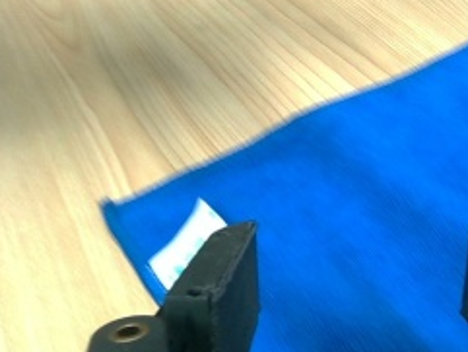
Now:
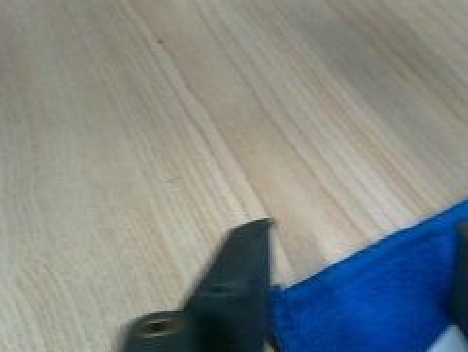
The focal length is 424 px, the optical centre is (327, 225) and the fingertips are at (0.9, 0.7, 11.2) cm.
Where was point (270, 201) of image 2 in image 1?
[128, 162]
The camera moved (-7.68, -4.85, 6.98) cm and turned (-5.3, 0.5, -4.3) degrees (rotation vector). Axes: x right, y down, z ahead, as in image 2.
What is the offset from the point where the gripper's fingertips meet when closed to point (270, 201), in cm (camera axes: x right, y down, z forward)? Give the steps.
In image 1: (128, 162)
Lens distortion: small
Corrected for the turn = (128, 162) rotated by (5.3, -0.5, 4.3) degrees = (126, 106)
Parallax in x = 126 − 270 = -144 px
Pixels from centre = 126 − 327 = -201 px
Depth = (focal length × move right − pixels from centre × move ahead) ÷ parallax = (424 × (-7.68) − (-201) × 6.98) ÷ (-144) = (-3256.32 − (-1402.98)) ÷ (-144) = -1853.34 ÷ (-144) = 12.9 cm
Right of the camera = (x − centre x) × depth ÷ focal length = (270 − 327) × 12.9 ÷ 424 = -1.7 cm
Down from the camera = (y − centre y) × depth ÷ focal length = (201 − 225) × 12.9 ÷ 424 = -0.7 cm
Offset = (right, down, depth) − fingertips = (-1.7, -0.7, 12.9) − (0.9, 0.7, 11.2) = (-2.6, -1.4, 1.7) cm
Would closing now pinch that exact spot? no
